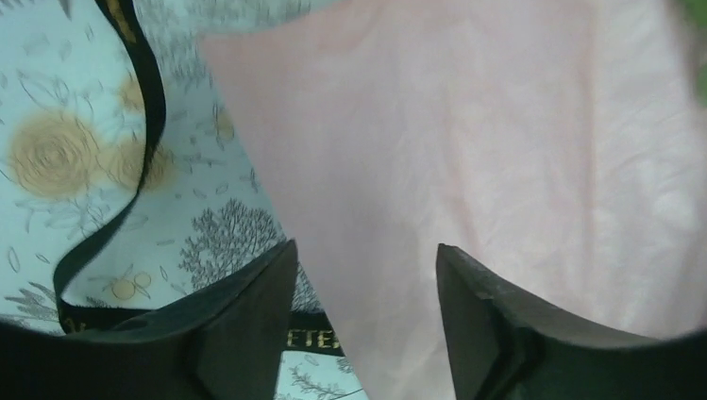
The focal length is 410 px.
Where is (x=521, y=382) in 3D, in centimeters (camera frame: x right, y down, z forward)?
(2.8, 3.0, 6.5)

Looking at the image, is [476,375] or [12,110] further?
[12,110]

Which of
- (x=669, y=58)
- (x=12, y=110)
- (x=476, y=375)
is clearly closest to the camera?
(x=476, y=375)

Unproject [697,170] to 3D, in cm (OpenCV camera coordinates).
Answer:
(22.1, -1.9, 24.8)

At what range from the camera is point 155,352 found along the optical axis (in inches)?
2.18

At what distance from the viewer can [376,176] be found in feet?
0.76

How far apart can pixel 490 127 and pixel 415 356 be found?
0.463 ft

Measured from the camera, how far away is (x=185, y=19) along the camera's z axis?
22.1cm

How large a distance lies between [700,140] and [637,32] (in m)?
0.08

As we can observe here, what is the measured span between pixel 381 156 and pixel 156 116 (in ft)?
0.40

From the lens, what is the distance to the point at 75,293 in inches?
8.59

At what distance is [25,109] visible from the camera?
21.4cm

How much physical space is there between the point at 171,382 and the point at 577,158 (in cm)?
25.0

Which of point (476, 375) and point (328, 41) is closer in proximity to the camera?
point (476, 375)

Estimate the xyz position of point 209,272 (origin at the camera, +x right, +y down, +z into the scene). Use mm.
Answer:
(-78, 39, 224)

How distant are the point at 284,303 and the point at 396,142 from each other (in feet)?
0.42

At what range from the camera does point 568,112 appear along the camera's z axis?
241 mm

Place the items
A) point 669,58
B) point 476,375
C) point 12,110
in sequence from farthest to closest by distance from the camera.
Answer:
1. point 669,58
2. point 12,110
3. point 476,375

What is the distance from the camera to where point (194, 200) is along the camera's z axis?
223mm

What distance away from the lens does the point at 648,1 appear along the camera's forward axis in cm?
24.3

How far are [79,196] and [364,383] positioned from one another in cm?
18.5

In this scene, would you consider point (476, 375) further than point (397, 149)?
No

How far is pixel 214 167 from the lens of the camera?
22.4cm
